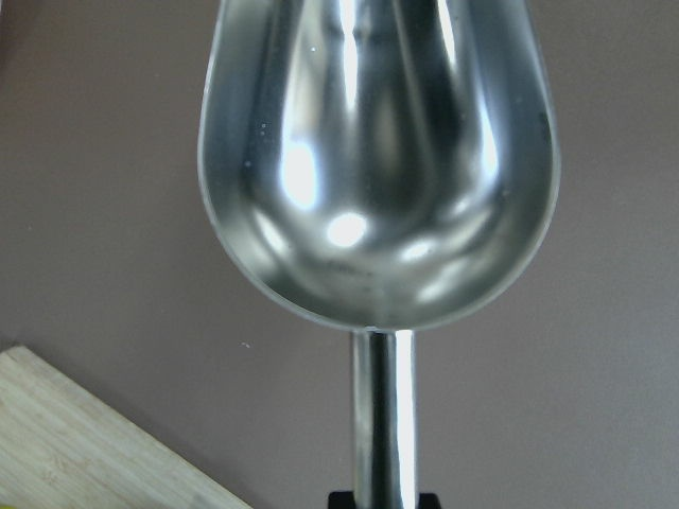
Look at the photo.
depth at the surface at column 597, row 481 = 11.9 inches.
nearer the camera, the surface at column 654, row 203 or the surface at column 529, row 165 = The surface at column 529, row 165.
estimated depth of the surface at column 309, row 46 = 5.4 inches.
